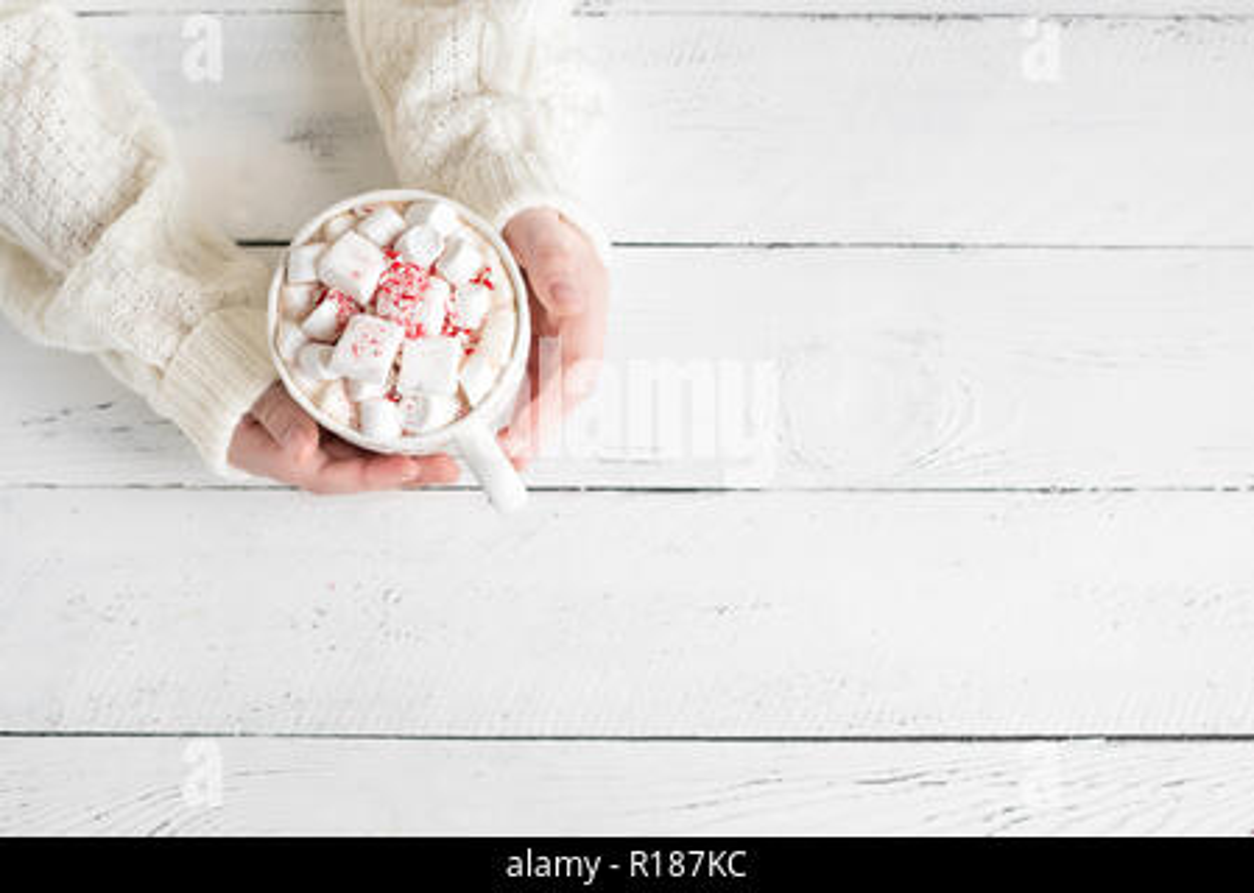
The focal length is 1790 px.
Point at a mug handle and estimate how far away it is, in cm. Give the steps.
Position in the image: (492, 467)
Opposite edges: (465, 425), (520, 509)
Apparent size = √((520 − 465)² + (509 − 425)²) = 100 px
True size ≈ 4.1 cm
Distance = focal length × true size ÷ apparent size = 1790 × 4.1 ÷ 100 = 73.4 cm
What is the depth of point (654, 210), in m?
0.88
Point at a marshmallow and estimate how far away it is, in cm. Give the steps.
Position in the image: (353, 266)
Opposite edges: (333, 246), (372, 297)
Apparent size = √((372 − 333)² + (297 − 246)²) = 64 px
True size ≈ 2.5 cm
Distance = focal length × true size ÷ apparent size = 1790 × 2.5 ÷ 64 = 69.9 cm
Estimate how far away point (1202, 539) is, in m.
0.88
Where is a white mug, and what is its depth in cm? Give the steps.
Position in the image: (473, 422)
Opposite edges: (342, 202), (518, 509)
Apparent size = √((518 − 342)² + (509 − 202)²) = 354 px
True size ≈ 14.2 cm
Distance = focal length × true size ÷ apparent size = 1790 × 14.2 ÷ 354 = 71.8 cm
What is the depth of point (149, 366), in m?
0.80
